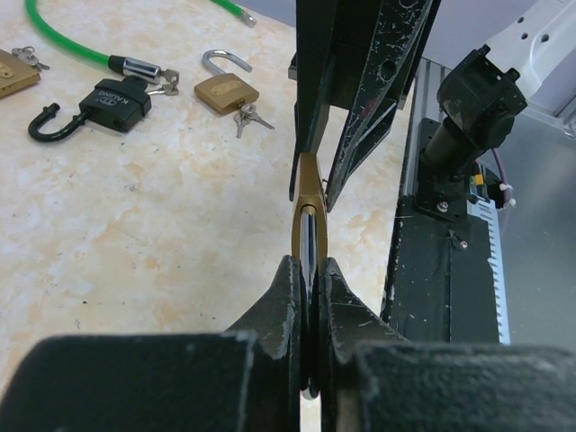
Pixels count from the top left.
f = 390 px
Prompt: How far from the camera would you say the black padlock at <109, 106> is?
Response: Roughly 40.9 cm from the viewpoint.

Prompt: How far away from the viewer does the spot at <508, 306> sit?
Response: Looks like 39.8 cm.

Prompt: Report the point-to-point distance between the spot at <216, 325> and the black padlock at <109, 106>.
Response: Close to 25.3 cm.

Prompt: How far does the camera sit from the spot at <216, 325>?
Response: It's about 32.0 cm away.

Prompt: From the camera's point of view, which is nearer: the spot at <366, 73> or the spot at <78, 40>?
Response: The spot at <366, 73> is closest.

